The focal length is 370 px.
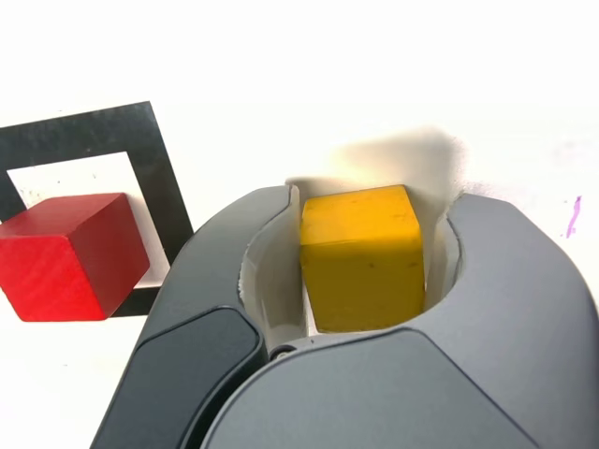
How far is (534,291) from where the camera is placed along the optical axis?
6.8 cm

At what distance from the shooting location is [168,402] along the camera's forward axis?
0.059m

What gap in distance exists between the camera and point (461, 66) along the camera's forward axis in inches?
4.89

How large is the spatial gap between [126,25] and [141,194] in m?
0.066

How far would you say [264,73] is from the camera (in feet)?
0.435

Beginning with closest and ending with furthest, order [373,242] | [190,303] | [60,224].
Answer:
1. [190,303]
2. [373,242]
3. [60,224]

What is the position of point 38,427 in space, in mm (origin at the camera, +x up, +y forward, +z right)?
(-142, 254, -181)

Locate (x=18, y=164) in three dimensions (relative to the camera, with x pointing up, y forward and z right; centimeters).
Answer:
(2.7, 16.1, -12.4)

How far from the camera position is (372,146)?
0.140m

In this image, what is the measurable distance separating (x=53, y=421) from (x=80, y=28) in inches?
9.97

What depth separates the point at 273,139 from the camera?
0.143m

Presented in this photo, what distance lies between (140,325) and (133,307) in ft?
0.040

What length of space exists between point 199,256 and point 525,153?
12.3 centimetres

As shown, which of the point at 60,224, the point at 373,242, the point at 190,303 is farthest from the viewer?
the point at 60,224

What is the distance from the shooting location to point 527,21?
0.382 feet

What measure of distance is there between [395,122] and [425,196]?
3.3 centimetres

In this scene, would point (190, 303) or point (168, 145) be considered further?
point (168, 145)

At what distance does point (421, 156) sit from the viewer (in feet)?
0.459

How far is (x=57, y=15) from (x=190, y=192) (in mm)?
79

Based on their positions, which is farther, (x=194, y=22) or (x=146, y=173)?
(x=146, y=173)

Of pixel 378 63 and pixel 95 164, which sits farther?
pixel 95 164

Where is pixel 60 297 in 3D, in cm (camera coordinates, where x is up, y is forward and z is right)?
(-2.8, 14.1, -9.2)

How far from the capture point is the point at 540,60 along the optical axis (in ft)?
0.396
